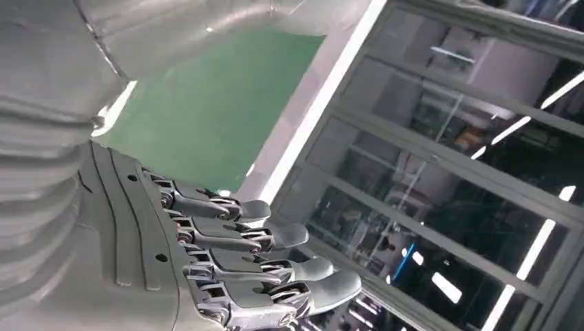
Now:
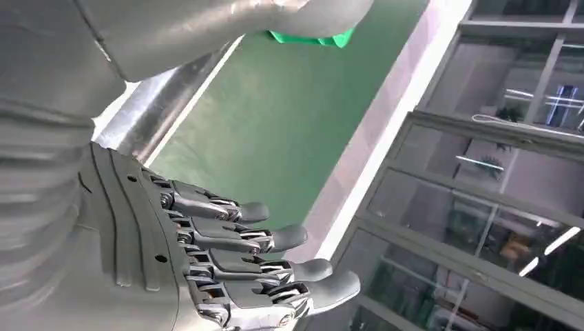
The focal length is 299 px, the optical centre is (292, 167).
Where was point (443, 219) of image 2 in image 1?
[410, 112]
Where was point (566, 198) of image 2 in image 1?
[523, 91]
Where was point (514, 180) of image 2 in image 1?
[483, 73]
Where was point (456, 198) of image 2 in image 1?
[424, 91]
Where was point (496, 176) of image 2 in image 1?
[466, 68]
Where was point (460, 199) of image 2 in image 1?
[428, 92]
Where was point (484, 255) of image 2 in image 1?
[442, 142]
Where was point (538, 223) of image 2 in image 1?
[493, 116]
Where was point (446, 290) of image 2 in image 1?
[403, 174]
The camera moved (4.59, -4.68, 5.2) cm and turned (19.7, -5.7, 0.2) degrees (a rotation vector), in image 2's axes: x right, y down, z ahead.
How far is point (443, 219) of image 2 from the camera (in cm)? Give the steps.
In image 1: (410, 112)
Lens distortion: small
Without the rotation = (410, 112) rotated by (-19.7, 5.7, -0.2) degrees = (446, 215)
Parallax in y = 215 - 219 = -4 px, too small to triangulate
Depth by eye ≈ 239.8 cm
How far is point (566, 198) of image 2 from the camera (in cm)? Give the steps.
In image 1: (523, 91)
Lens distortion: small
Without the rotation = (523, 91) rotated by (-19.7, 5.7, -0.2) degrees = (567, 193)
Parallax in y = 193 - 198 = -5 px, too small to triangulate
Depth by eye ≈ 210.9 cm
